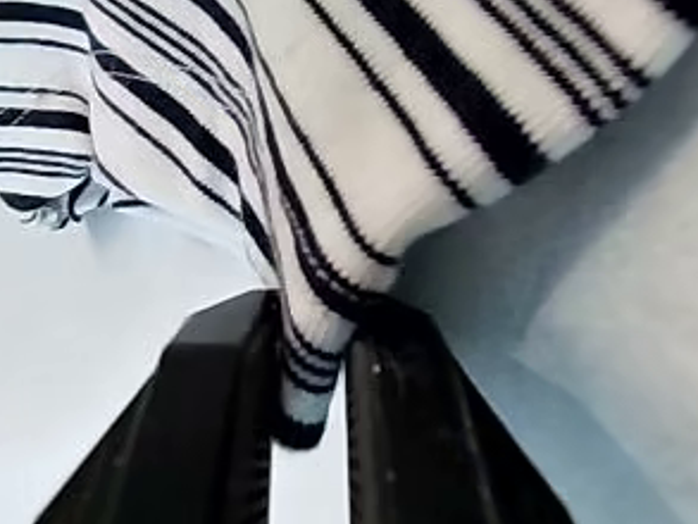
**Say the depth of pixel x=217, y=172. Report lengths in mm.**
101

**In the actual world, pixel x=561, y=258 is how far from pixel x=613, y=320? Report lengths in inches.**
0.3

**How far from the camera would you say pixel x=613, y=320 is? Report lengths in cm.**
7.3

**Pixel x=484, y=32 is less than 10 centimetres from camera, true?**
Yes

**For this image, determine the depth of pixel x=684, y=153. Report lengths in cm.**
6.6

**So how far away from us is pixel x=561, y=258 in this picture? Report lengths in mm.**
74

